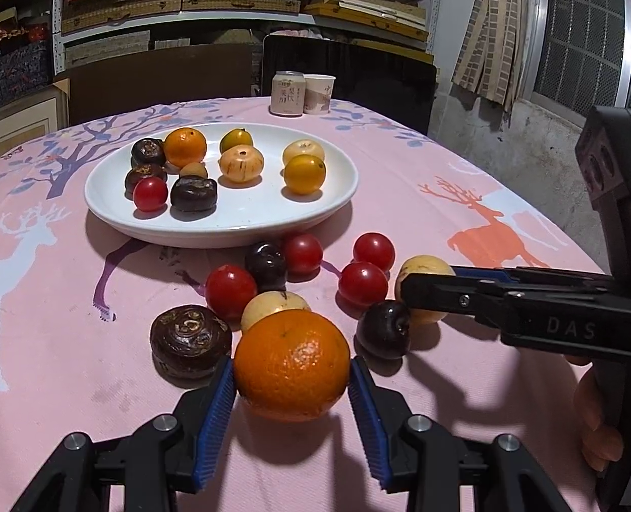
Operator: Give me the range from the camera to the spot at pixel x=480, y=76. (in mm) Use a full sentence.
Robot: Relative to the camera, the spot at pixel x=480, y=76 sits at a depth of 1226 mm.
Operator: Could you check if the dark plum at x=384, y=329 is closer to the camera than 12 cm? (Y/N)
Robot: N.
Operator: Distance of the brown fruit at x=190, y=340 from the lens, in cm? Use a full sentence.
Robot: The brown fruit at x=190, y=340 is at a depth of 13.4 cm.
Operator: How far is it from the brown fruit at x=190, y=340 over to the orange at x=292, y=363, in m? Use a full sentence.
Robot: The direct distance between the brown fruit at x=190, y=340 and the orange at x=292, y=363 works out to 0.062 m.
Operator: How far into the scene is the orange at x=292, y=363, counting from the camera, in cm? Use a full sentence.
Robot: From the lens, the orange at x=292, y=363 is about 9.9 cm away.
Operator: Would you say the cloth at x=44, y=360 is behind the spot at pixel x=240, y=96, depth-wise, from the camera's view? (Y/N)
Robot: N.
